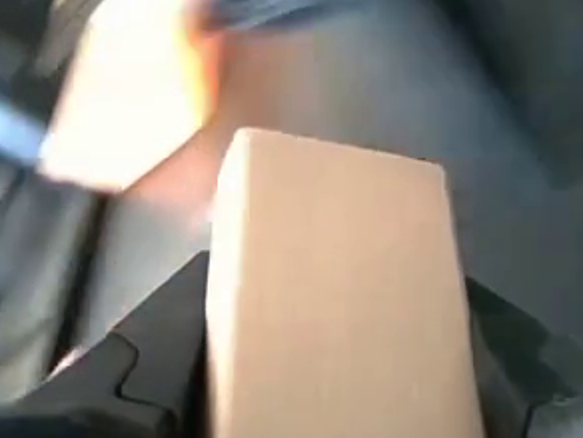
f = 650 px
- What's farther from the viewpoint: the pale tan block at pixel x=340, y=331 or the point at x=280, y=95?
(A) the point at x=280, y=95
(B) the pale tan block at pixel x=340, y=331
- A
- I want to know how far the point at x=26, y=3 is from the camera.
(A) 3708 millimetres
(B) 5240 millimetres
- A
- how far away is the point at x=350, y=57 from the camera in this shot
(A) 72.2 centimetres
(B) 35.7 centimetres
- B
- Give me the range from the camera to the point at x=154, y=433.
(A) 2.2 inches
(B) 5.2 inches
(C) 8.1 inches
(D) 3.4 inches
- A
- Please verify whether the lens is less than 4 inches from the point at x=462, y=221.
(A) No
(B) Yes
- A
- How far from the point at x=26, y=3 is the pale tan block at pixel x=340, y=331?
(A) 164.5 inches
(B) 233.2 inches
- A
